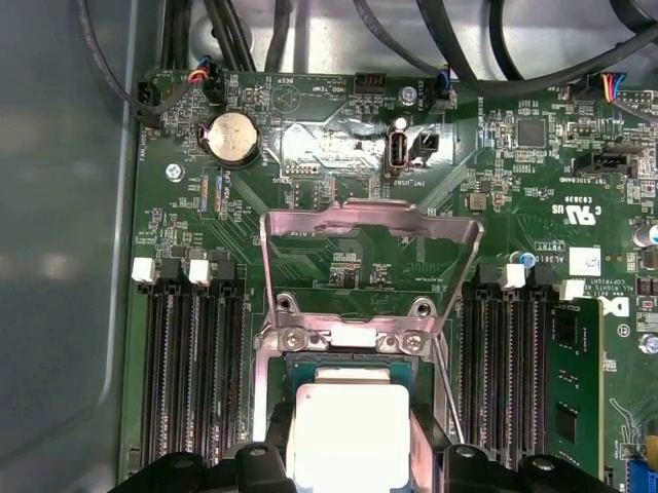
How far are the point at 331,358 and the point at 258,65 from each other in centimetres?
13.4

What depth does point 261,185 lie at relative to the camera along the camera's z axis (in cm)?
16.6

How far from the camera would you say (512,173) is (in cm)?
16.7

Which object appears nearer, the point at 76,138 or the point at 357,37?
the point at 76,138

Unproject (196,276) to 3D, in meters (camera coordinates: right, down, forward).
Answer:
(-0.047, 0.009, 0.146)

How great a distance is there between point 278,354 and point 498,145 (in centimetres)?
12.4

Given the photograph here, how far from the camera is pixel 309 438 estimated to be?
0.150 meters

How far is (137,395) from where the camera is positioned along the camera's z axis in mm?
158

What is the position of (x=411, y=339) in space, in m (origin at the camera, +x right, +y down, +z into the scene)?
(0.032, 0.034, 0.157)

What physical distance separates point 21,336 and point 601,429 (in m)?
0.175

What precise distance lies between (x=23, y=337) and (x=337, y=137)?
0.126 meters

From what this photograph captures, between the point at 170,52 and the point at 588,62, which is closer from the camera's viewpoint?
the point at 588,62

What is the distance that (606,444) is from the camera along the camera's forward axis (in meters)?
0.161

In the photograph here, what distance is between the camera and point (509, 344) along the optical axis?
6.27 inches

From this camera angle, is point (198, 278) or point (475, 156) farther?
point (475, 156)

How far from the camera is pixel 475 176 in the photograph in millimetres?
167

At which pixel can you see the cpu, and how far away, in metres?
(351,426), 0.149 metres

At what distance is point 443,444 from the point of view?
11.8 cm
